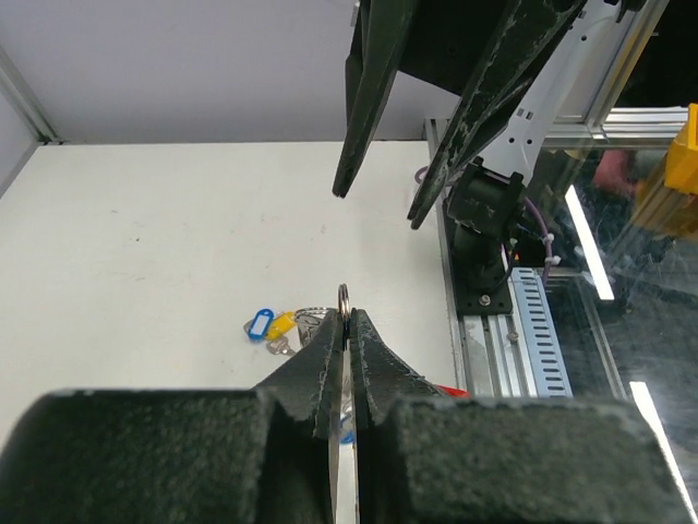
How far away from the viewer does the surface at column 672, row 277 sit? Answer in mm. 558 millimetres
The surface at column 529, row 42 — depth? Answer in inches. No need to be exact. 5 inches
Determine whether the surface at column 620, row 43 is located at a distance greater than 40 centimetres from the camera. yep
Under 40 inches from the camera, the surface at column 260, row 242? yep
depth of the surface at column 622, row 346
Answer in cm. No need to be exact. 50 centimetres
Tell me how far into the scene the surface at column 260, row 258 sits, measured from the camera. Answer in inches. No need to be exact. 24 inches
